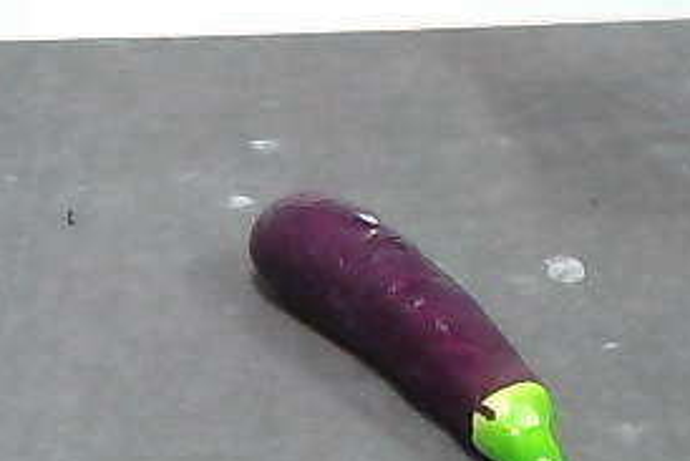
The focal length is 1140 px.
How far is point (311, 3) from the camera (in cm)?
72.3
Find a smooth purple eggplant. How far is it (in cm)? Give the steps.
Position in the image: (399, 318)
Edge pixels: (387, 381), (459, 287)
Apparent span = sqrt((459 - 387)**2 + (381 - 287)**2) = 118 px
Actual span ~ 3.9 cm
Distance from the camera = focal length * actual span / apparent span = 1140 * 3.9 / 118 = 37.7 cm
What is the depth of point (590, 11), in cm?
74.2
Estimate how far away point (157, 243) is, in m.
0.482
